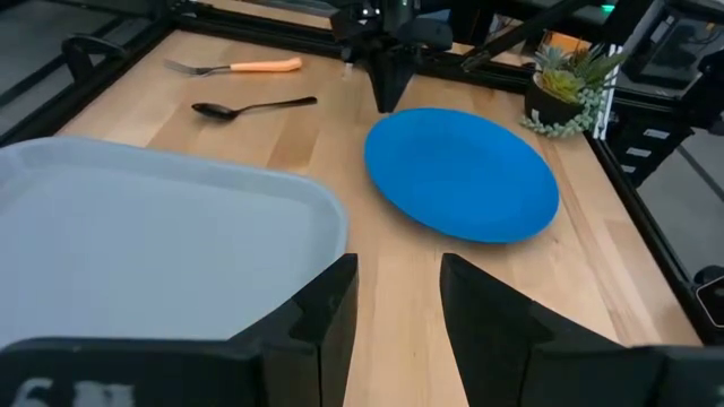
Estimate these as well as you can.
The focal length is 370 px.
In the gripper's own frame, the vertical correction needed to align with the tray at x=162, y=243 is 0.094 m down.
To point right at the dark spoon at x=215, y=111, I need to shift 0.207 m left and 0.011 m up.
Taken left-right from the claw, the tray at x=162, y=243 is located 0.203 m left.
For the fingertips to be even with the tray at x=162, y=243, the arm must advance 0.214 m.
